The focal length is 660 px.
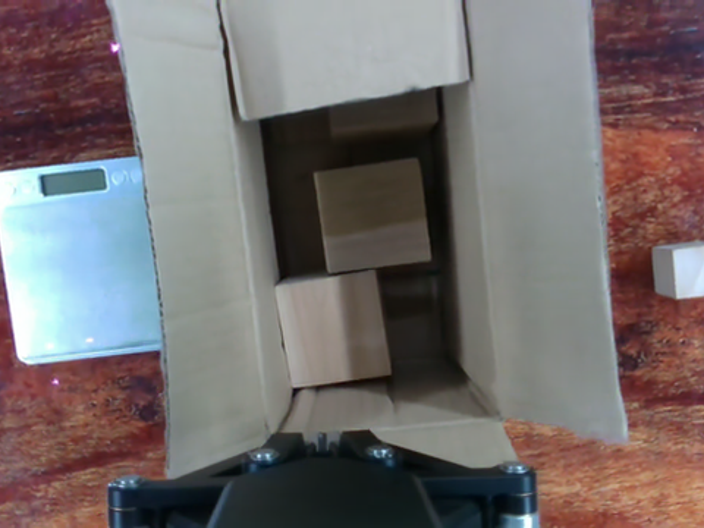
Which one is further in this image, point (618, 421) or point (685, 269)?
point (685, 269)

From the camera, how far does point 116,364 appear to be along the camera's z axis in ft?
1.45

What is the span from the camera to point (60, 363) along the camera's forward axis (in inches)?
17.40

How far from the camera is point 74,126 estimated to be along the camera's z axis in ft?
1.41

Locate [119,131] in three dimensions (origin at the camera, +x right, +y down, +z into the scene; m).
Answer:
(-0.152, -0.087, 0.431)

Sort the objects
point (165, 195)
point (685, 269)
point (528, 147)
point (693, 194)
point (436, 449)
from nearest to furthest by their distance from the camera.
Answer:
point (165, 195) → point (528, 147) → point (436, 449) → point (685, 269) → point (693, 194)

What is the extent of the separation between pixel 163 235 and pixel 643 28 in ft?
1.11

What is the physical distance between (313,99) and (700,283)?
0.889ft

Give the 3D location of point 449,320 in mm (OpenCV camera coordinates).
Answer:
(59, 34, 402)

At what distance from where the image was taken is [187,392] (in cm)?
26.7

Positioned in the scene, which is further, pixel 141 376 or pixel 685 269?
pixel 141 376

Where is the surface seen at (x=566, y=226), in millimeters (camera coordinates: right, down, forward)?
(86, -15, 270)

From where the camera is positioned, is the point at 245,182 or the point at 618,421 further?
the point at 245,182

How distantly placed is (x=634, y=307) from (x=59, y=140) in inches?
15.47

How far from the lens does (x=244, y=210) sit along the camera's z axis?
298 mm

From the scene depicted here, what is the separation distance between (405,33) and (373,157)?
128 mm

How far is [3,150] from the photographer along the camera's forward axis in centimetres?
43.2

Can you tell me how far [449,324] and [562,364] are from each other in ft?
0.42

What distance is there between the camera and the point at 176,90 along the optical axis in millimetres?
265

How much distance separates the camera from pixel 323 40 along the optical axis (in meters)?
0.29

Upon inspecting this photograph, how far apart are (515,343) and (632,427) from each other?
0.21 metres

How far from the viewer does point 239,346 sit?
0.29 meters

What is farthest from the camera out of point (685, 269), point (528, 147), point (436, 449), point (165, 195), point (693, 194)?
point (693, 194)
